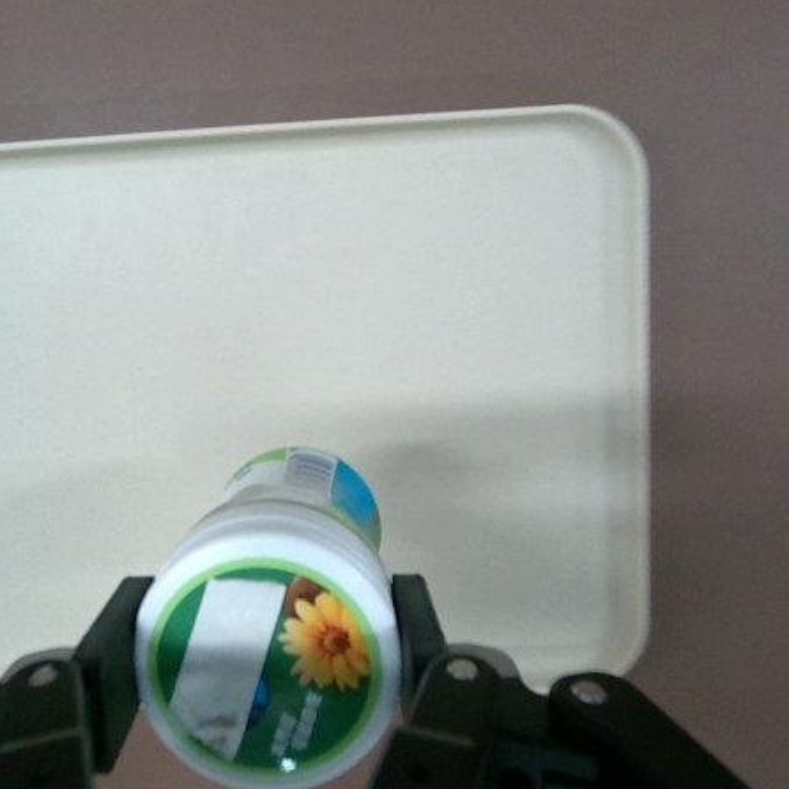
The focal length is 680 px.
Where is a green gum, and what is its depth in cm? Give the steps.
Location: (269, 655)
Edge pixels: (136, 638), (394, 606)
Apparent size = √((394 - 136)² + (638 - 606)²) = 260 px
Physical size ≈ 5.0 cm
Distance from the camera = focal length · physical size / apparent size = 680 · 5.0 / 260 = 13.1 cm
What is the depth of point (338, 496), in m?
0.181
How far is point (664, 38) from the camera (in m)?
0.297
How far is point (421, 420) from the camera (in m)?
0.319
